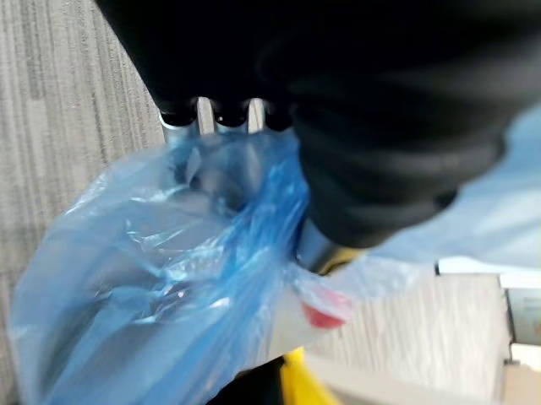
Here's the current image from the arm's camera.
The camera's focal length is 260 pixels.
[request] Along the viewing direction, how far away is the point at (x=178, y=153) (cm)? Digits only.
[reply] 13.4
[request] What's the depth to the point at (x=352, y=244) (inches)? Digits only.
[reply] 3.4
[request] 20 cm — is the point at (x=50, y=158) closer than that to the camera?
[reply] no
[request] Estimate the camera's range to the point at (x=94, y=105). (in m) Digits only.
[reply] 0.513
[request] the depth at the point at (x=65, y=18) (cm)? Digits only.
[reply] 49.4
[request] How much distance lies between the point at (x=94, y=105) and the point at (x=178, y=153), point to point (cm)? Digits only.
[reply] 52.0
